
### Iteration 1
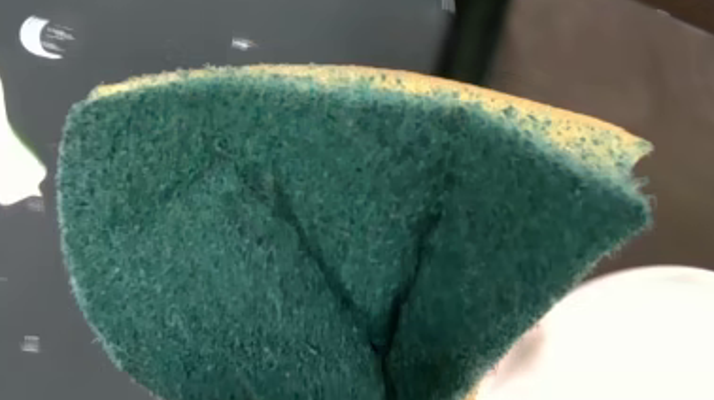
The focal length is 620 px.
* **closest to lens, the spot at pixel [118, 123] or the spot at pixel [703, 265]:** The spot at pixel [118, 123].
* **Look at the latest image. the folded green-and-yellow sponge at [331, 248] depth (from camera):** 0.074 m.

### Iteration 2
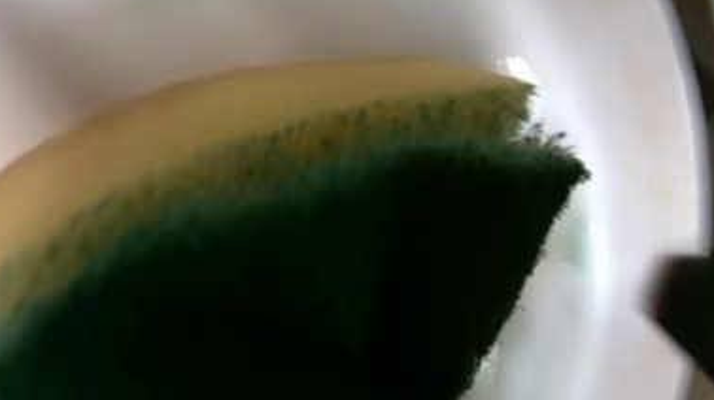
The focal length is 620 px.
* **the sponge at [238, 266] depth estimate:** 0.078 m.
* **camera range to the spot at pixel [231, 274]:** 0.078 m.

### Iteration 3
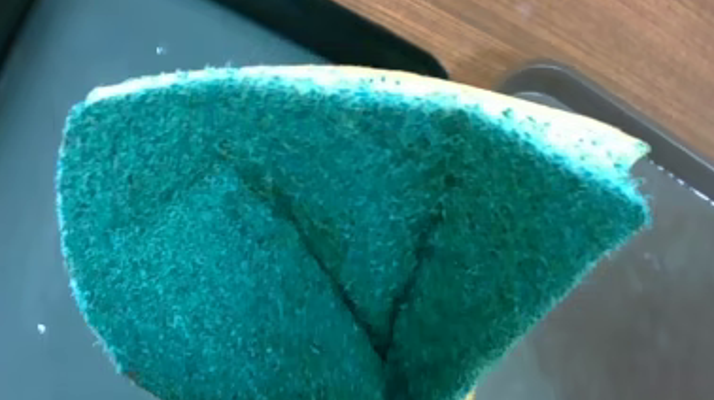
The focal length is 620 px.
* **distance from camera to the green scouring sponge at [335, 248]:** 0.073 m.
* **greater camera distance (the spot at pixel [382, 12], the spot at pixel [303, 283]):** The spot at pixel [382, 12].
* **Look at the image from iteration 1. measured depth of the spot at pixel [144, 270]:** 0.077 m.
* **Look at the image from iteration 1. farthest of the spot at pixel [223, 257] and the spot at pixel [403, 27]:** The spot at pixel [403, 27].
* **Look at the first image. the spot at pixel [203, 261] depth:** 0.076 m.
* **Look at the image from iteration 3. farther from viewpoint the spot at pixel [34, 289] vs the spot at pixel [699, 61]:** The spot at pixel [699, 61].
